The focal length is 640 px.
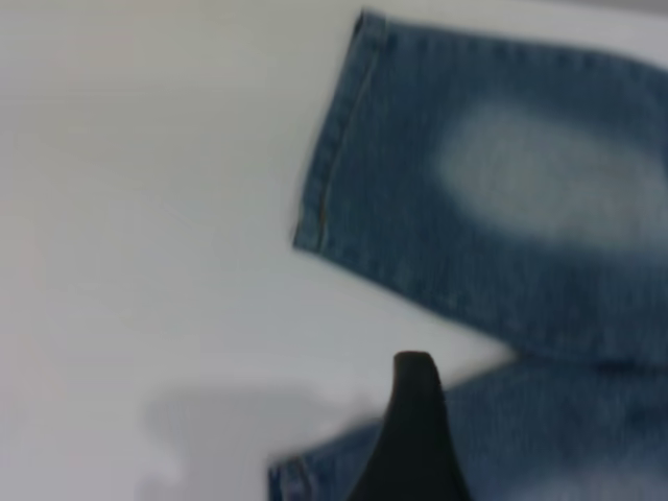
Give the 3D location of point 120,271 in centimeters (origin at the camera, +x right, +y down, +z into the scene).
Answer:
(-13.6, 0.9, 39.6)

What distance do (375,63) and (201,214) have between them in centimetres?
16.5

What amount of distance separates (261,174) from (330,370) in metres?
0.14

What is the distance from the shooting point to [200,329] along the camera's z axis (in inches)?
15.37

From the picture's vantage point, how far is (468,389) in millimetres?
391

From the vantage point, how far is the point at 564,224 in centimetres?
43.1

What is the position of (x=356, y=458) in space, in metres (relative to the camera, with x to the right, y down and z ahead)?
(0.009, 0.117, 0.374)

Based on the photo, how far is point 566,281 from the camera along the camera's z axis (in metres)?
0.42

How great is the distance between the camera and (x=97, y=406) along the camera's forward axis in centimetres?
37.2

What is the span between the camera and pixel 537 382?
1.294ft

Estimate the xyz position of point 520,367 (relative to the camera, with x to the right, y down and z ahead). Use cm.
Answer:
(11.1, 6.8, 39.7)

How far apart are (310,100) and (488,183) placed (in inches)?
5.33

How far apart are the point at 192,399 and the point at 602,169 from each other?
314 mm

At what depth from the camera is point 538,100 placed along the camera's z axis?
460 millimetres

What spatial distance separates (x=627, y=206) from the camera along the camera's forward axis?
0.44 meters

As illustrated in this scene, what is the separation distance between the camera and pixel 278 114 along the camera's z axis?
439 millimetres

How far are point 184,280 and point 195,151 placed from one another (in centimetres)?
8.8

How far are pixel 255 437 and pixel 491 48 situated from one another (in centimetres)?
32.0
